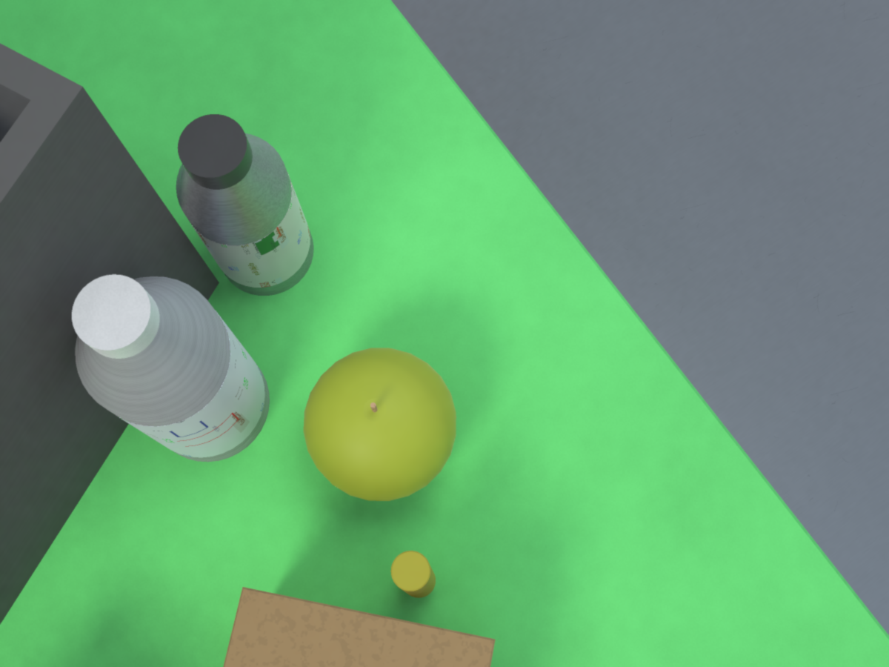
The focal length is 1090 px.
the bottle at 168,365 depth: 439 mm
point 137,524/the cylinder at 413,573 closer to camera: the cylinder at 413,573
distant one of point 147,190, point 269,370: point 269,370
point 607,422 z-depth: 569 mm
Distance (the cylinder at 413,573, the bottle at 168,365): 135 mm
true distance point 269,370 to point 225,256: 75 mm
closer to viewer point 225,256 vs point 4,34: point 225,256
